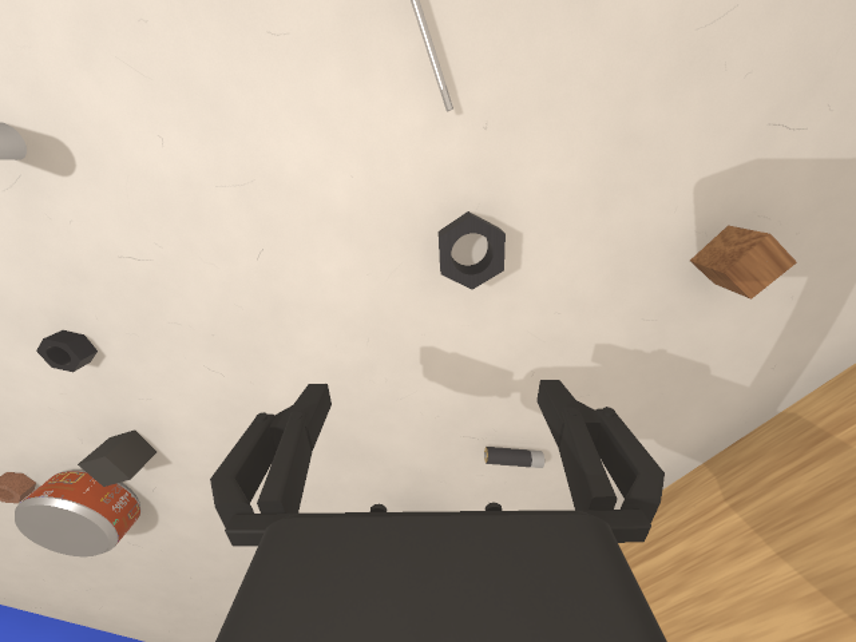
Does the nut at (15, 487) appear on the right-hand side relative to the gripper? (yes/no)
No.
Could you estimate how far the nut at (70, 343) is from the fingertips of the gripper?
From the fingertips, the distance to the nut at (70, 343) comes to 27 cm.
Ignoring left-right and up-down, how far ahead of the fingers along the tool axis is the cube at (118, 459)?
Along where the gripper points, the separation between its tips and the cube at (118, 459) is 5 cm.
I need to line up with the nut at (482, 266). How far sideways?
Laterally, the nut at (482, 266) lies away from the gripper tips by 3 cm right.
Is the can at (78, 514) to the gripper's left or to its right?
To reach the can at (78, 514), the hand has to go left.
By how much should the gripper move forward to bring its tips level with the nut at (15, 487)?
Counting only the direction the gripper points, the nut at (15, 487) is ahead of the jaw tips by 7 cm.
